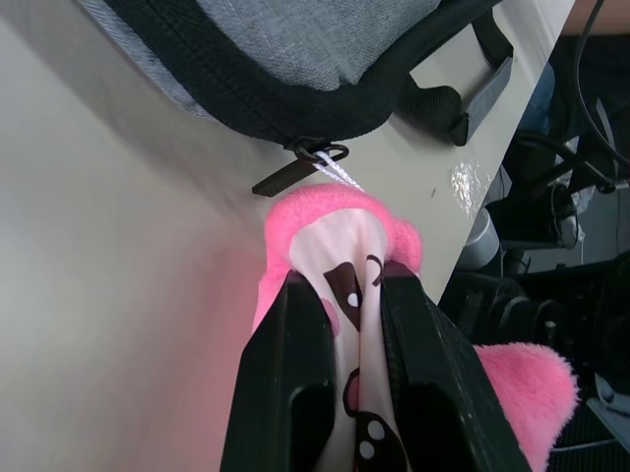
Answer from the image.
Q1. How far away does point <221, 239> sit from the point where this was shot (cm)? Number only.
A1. 11.1

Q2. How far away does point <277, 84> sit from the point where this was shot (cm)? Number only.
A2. 9.6

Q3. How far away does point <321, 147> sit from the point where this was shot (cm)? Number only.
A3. 11.0

